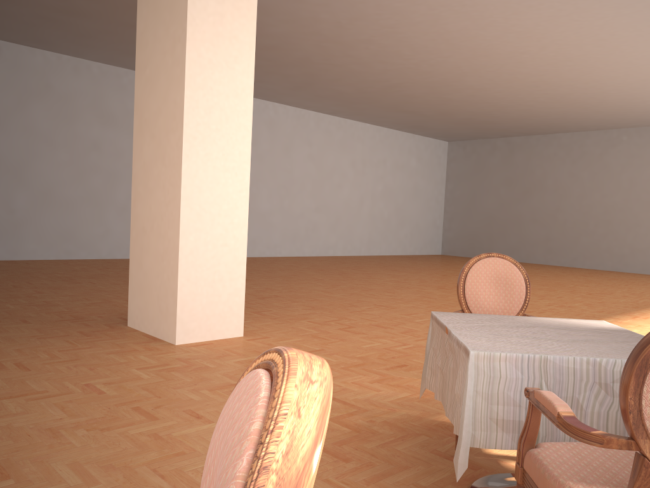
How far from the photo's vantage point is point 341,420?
118 inches

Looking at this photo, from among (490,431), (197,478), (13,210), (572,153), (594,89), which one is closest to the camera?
(490,431)

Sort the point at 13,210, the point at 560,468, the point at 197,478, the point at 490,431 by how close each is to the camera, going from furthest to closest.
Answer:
the point at 13,210 → the point at 197,478 → the point at 490,431 → the point at 560,468

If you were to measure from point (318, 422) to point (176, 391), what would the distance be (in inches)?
121

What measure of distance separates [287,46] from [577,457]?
30.1ft

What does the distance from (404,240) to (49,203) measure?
11070mm

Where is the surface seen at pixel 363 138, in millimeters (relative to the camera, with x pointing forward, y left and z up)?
(16923, -1155, 3384)

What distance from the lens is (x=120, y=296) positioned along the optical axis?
6882 millimetres

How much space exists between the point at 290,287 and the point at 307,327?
10.2ft

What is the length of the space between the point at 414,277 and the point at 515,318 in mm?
8655

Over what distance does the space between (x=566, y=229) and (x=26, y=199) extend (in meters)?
14.3

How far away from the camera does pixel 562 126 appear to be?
15.8 metres

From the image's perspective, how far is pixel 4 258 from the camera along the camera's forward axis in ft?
34.5

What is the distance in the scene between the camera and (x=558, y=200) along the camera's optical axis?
56.0ft

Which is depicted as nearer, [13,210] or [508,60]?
[508,60]

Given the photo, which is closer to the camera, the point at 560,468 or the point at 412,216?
the point at 560,468

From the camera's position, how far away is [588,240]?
53.8ft

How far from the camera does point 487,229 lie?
1879cm

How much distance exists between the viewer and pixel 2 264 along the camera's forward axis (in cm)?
987

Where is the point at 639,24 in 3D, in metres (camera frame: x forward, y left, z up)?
(7.88, -4.41, 3.17)

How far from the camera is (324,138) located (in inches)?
623

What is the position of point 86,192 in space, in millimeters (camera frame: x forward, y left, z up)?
(11451, 4849, 1192)
